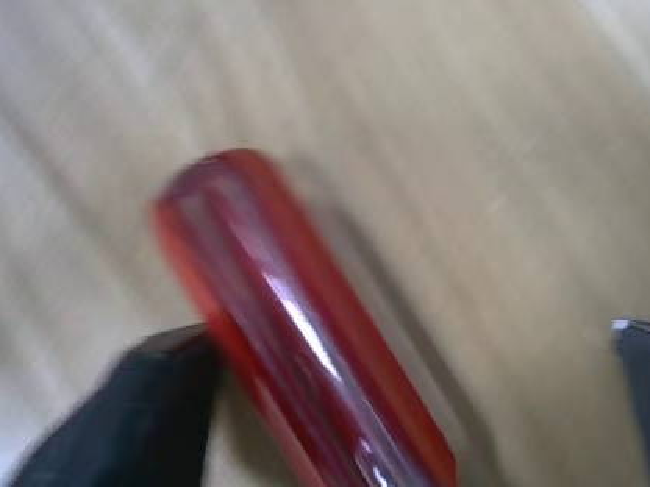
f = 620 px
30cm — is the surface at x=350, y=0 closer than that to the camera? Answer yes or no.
yes
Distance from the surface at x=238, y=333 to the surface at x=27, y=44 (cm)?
8.3
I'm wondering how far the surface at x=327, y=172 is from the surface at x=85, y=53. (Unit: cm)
5.7
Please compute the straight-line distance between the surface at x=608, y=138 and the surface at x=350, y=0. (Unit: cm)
6.1
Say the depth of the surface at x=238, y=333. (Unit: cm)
9.9
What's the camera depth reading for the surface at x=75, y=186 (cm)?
12.9
